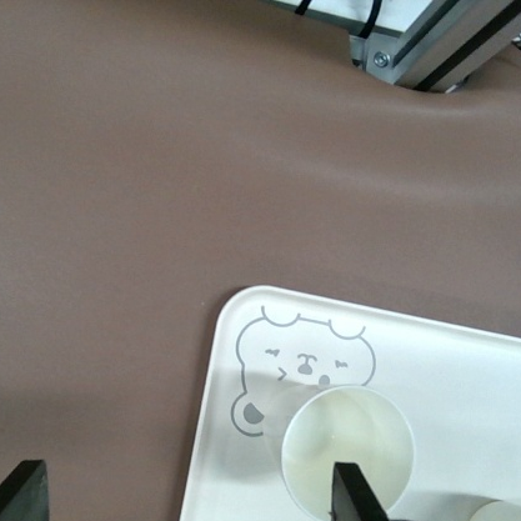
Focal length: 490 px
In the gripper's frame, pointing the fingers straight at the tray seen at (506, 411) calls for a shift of 22.6cm right and 3.6cm down.
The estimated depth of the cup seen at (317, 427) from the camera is 33.7cm.
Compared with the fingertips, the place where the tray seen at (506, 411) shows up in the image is higher.
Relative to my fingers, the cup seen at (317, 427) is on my right.
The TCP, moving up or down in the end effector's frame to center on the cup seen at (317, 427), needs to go 3.8cm down.
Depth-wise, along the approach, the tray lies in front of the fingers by 19.7cm.
